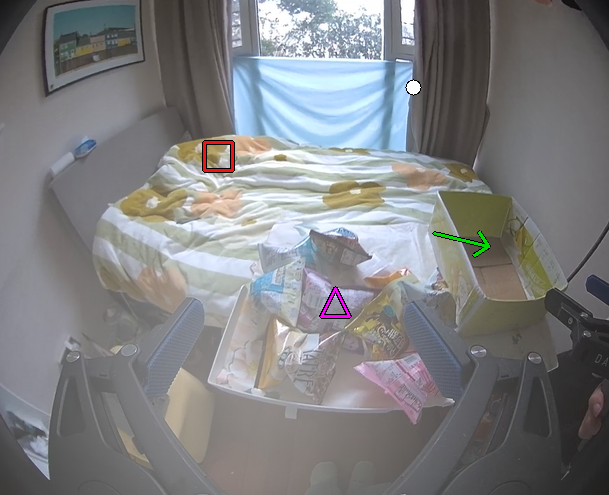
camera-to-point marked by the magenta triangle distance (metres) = 0.348
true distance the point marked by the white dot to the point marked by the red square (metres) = 1.287
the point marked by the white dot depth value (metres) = 1.120
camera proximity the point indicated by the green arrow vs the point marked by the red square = point indicated by the green arrow
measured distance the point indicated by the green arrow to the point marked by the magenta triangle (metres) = 0.487
